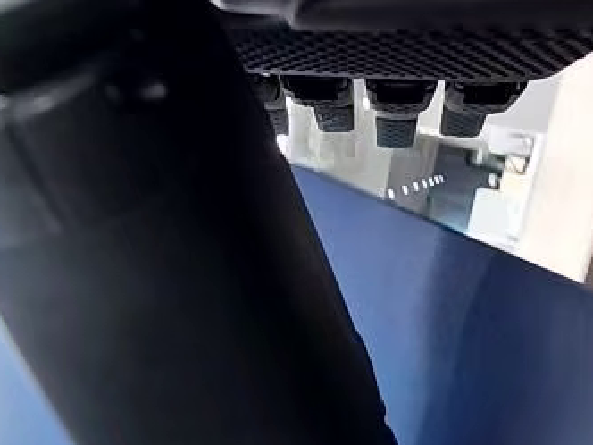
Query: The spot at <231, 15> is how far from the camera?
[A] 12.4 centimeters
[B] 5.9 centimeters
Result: [B]
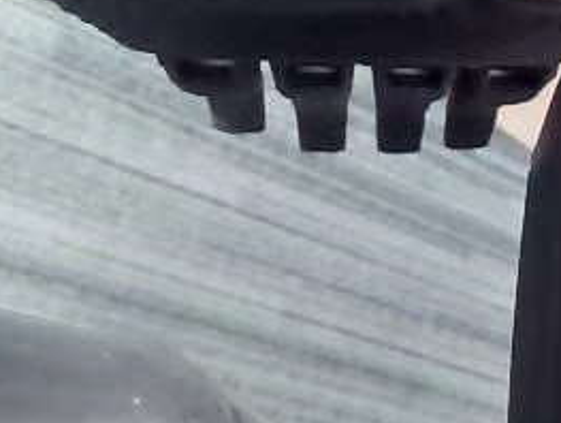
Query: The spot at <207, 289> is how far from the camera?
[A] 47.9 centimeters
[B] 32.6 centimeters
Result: [A]
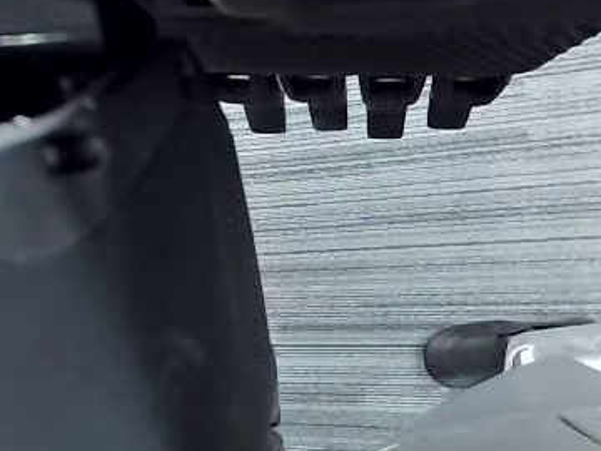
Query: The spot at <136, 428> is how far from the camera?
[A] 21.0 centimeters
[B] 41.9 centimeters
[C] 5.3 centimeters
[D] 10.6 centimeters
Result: [C]
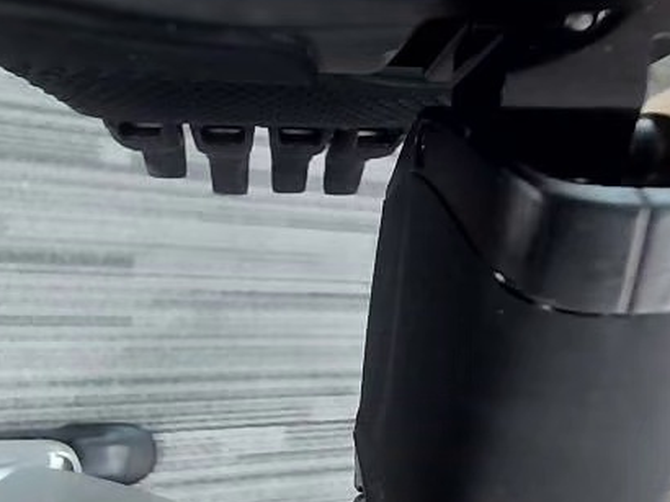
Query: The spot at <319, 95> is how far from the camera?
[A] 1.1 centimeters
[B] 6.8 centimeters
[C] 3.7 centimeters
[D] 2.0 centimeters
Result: [B]
